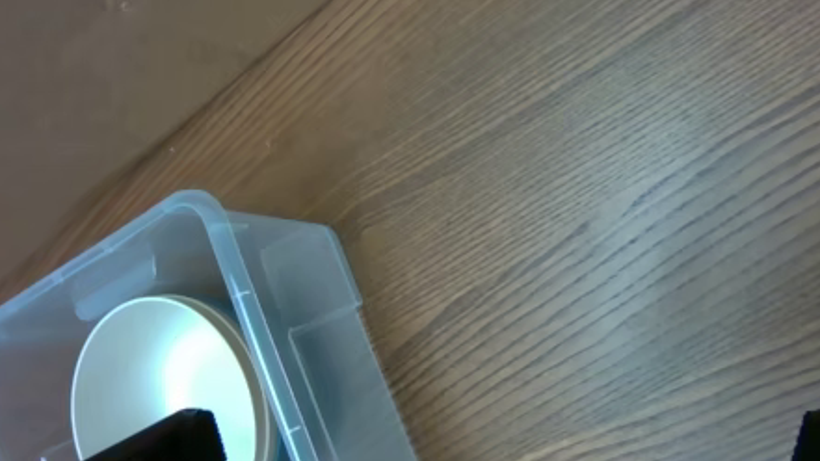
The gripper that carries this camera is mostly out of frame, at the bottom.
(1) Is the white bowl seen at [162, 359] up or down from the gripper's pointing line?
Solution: Shift down.
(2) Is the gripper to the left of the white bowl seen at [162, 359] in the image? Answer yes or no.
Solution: No
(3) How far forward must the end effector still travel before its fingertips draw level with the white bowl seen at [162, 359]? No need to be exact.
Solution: Around 287 millimeters forward.
